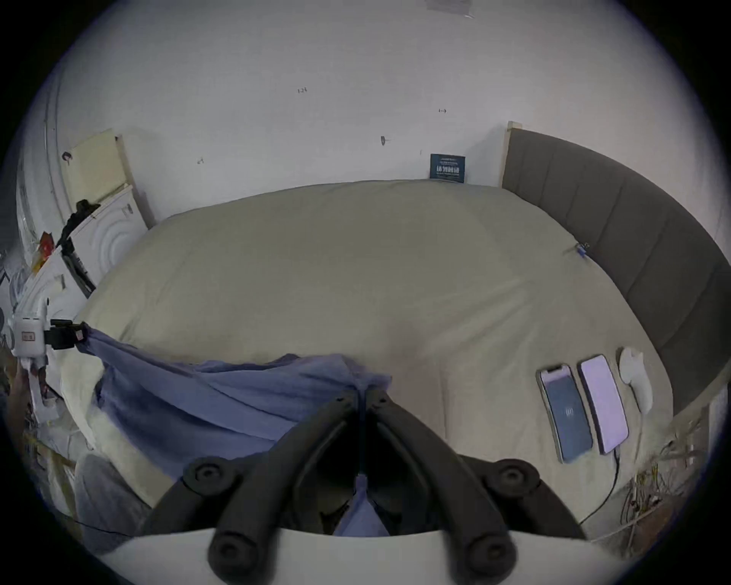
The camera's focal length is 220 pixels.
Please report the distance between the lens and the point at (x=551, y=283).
Approximately 0.330 m.

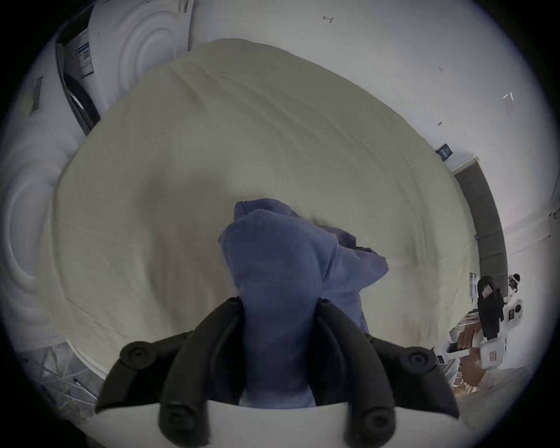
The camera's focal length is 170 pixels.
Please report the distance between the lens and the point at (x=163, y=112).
Approximately 0.202 m.

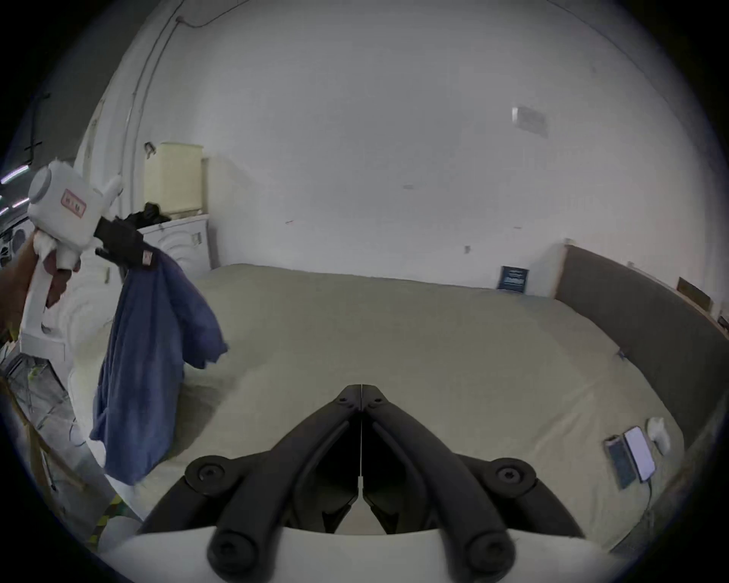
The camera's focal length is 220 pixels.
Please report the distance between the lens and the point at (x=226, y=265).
Approximately 1.298 m.

